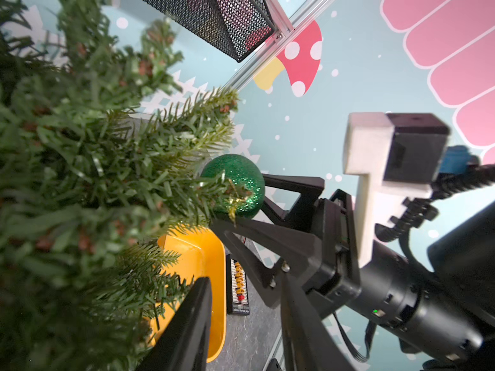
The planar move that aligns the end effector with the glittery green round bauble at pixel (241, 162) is 0.0 inches left and 1.2 inches up.
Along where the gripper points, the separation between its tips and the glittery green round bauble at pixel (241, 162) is 3.5 inches.
